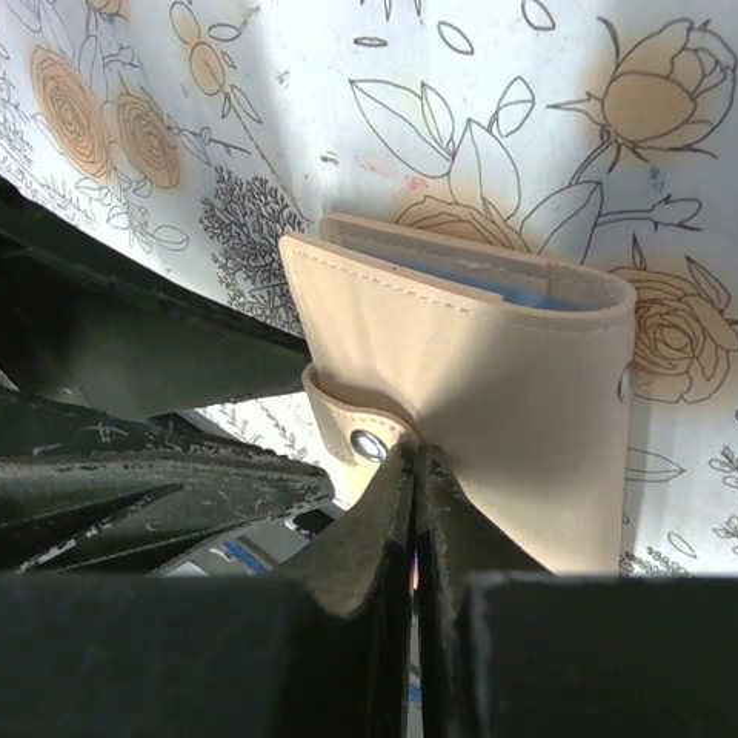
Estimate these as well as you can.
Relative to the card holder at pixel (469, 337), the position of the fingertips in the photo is lower.
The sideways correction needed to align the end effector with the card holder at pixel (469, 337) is 0.4 inches right.
